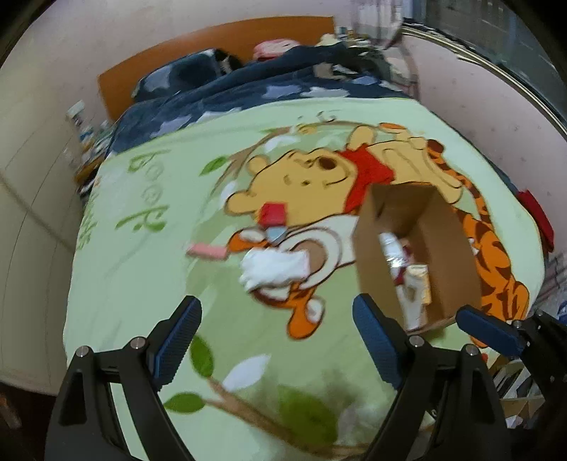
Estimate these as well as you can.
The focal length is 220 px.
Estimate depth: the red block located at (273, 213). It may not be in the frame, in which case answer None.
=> 18.2 inches
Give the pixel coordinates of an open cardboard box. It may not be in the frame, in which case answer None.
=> (439, 248)
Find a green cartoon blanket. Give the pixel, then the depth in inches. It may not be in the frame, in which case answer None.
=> (142, 270), 17.5 inches
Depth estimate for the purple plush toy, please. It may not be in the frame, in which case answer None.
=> None
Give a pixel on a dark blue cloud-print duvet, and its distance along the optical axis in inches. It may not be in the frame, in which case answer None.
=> (230, 96), 36.3 inches
